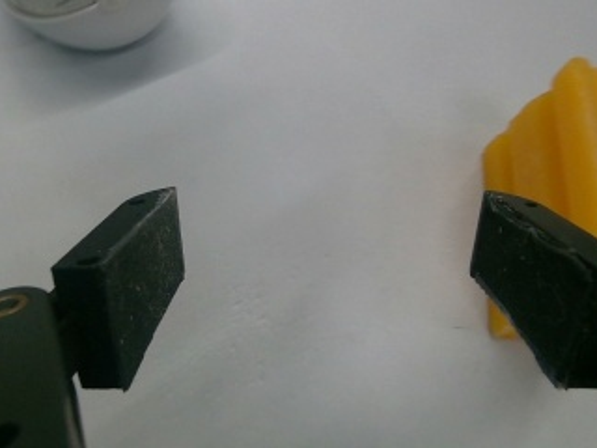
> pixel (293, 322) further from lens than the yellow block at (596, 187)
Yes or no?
yes
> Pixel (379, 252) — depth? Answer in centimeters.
roughly 19.3 cm
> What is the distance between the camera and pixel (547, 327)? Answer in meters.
roughly 0.080 m
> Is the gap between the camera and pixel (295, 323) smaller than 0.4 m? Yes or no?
yes
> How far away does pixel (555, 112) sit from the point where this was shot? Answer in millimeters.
roughly 170 mm
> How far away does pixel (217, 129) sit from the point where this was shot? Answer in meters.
roughly 0.211 m
